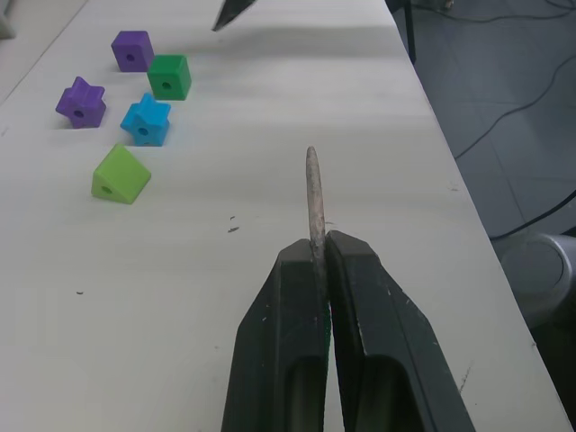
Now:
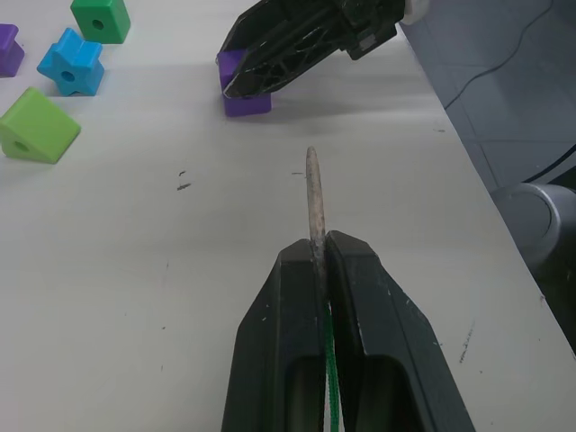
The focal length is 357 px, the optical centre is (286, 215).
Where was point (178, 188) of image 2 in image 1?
[229, 231]
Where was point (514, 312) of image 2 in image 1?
[509, 355]
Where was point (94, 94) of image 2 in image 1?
[161, 144]
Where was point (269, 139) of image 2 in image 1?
[306, 191]
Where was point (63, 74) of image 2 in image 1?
[139, 130]
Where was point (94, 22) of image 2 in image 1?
[163, 84]
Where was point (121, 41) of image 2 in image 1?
[184, 98]
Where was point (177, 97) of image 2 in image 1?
[230, 150]
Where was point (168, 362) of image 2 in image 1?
[220, 375]
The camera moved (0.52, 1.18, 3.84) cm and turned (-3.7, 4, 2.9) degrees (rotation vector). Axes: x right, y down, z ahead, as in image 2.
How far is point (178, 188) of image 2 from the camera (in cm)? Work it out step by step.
In image 1: (229, 231)
Lens distortion: small
Corrected for the turn = (229, 231) rotated by (3.7, -4, -2.9) degrees = (204, 212)
Parallax in x = 204 - 178 = 26 px
Pixels from centre = 204 - 286 = -82 px
Depth = (focal length * move right - pixels from centre * move ahead) / parallax = (357 * 0.52 - (-82) * 3.84) / 26 = (185.64 - (-314.88)) / 26 = 500.52 / 26 = 19.3 cm
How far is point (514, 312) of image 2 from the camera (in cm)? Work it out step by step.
In image 1: (509, 355)
Lens distortion: small
Corrected for the turn = (509, 355) rotated by (3.7, -4, -2.9) degrees = (477, 314)
Parallax in x = 477 - 514 = -37 px
Pixels from centre = 477 - 286 = 191 px
Depth = (focal length * move right - pixels from centre * move ahead) / parallax = (357 * 0.52 - 191 * 3.84) / (-37) = (185.64 - 733.44) / (-37) = -547.8 / (-37) = 14.8 cm
